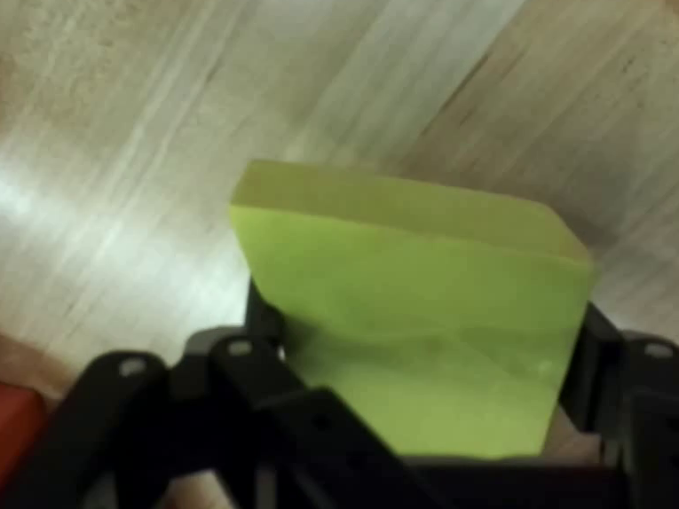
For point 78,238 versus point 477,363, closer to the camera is point 477,363.
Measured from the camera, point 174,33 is 17cm away.
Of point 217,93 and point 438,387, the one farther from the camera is point 217,93.
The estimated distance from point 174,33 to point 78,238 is 7cm.
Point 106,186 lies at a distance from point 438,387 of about 11cm.
